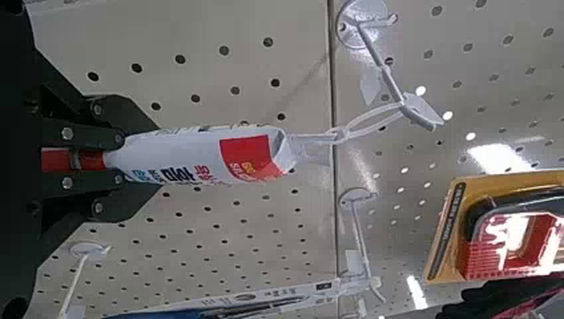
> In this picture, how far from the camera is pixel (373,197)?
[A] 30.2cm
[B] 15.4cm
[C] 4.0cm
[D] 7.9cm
A
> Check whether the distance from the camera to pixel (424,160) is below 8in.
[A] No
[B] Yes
A
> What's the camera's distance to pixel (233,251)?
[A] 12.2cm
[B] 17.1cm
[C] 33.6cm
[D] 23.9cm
C
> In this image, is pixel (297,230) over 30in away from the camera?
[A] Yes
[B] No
B
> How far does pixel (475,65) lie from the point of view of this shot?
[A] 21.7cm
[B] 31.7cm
A
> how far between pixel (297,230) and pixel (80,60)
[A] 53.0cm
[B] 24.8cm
B
